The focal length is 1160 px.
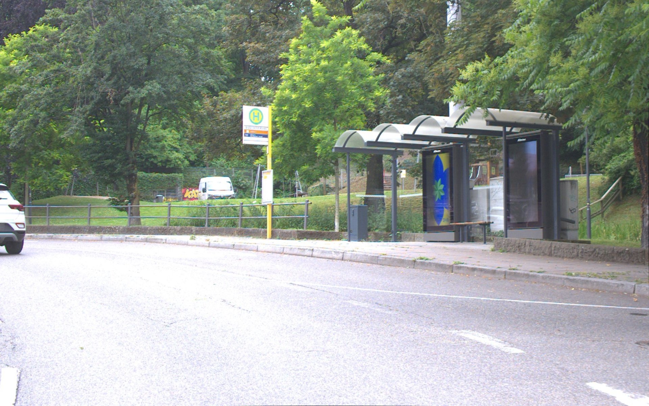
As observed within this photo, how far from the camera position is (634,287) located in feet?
51.4

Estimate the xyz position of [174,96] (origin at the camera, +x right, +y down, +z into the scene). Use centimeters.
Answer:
(-480, -328, 3750)

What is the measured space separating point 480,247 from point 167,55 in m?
17.7

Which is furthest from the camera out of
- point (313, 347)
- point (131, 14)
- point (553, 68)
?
point (131, 14)

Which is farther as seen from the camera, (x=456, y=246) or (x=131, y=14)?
(x=131, y=14)

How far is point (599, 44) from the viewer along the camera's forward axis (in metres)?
16.6

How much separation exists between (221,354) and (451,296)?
5.51 m

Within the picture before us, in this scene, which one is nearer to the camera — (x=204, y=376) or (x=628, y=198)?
(x=204, y=376)

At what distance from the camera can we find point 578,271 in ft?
59.0

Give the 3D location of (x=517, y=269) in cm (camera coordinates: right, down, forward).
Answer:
(305, 110, 1808)

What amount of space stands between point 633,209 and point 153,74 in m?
19.8

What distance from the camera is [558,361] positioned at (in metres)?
9.93

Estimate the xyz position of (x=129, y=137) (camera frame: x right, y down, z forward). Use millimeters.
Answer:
(-6465, -2044, 38764)

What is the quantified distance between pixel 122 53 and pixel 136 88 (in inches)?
47.4

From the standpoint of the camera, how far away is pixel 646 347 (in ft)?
35.5

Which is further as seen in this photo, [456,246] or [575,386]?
[456,246]

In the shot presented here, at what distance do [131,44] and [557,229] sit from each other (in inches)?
829

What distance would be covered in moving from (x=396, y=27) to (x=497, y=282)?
26.7 metres

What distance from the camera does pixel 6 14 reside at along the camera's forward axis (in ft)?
207

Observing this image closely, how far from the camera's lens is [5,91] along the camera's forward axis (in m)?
44.7

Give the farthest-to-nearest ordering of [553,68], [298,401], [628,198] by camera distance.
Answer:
[628,198] > [553,68] > [298,401]

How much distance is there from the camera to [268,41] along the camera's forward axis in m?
49.1

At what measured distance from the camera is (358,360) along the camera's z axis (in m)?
10.2
